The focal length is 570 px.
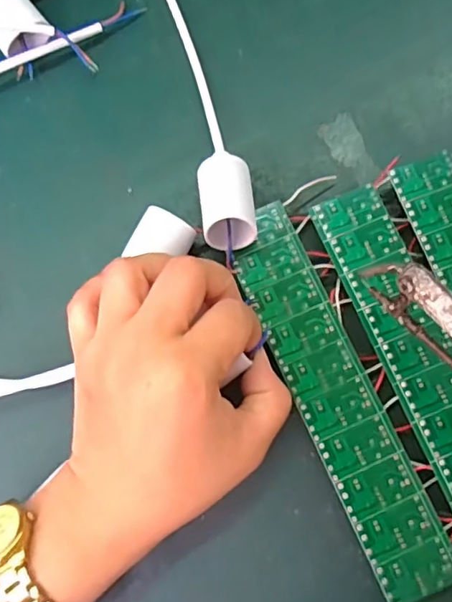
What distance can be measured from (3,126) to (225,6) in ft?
0.50

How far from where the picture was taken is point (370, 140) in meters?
0.33

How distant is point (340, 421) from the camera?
0.28m

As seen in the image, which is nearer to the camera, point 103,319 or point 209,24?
point 103,319

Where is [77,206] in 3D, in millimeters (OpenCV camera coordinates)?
(-84, -53, 320)

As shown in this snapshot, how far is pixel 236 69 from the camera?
0.34 m

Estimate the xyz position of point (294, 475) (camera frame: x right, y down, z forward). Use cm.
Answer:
(3.4, 8.7, 28.3)

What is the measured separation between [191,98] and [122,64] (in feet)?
0.16

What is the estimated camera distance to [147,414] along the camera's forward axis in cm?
22.6

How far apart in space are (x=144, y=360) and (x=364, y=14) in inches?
10.14

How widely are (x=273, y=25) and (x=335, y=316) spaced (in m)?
0.19

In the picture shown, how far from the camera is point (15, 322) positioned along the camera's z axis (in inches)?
12.15

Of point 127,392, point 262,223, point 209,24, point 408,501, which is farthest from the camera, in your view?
point 209,24

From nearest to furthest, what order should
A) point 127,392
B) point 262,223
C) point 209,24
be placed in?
1. point 127,392
2. point 262,223
3. point 209,24

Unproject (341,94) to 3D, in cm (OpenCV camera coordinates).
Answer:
(6.9, -12.2, 33.2)

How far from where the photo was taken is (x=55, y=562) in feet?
0.75

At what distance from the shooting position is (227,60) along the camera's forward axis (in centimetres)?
33.7

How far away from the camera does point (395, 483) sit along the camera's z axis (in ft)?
0.89

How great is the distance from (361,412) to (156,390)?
11.0cm

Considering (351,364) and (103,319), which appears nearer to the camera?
(103,319)

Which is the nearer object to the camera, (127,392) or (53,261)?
(127,392)

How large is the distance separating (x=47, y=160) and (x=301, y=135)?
14.6cm

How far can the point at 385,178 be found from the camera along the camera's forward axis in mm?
306
